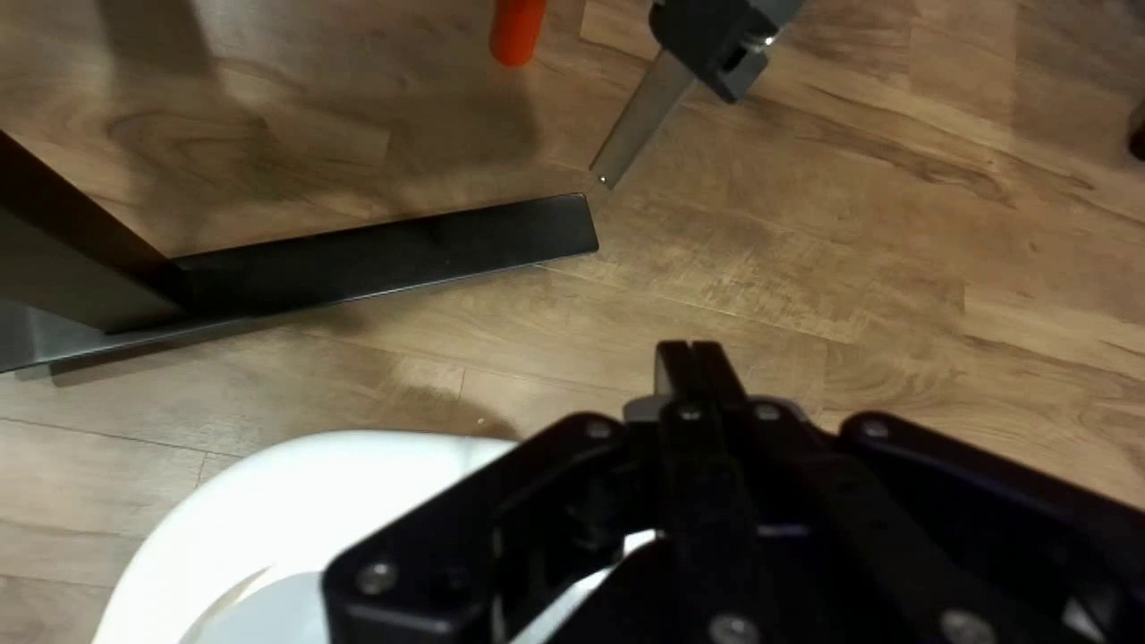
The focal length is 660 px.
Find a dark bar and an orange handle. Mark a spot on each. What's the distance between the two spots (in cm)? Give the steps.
Dark bar: at (393, 250), depth ~ 78.4 cm
Orange handle: at (516, 30), depth ~ 82.1 cm
Difference in the image plane ~ 31.4 cm
Depth difference = 82.1 - 78.4 = 3.7 cm
Total distance = sqrt(difference in the image plane**2 + depth difference**2) = sqrt(31.4**2 + 3.7**2) = 31.6 cm
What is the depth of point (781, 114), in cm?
98.4
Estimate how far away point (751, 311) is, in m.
0.909
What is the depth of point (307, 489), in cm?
22.6
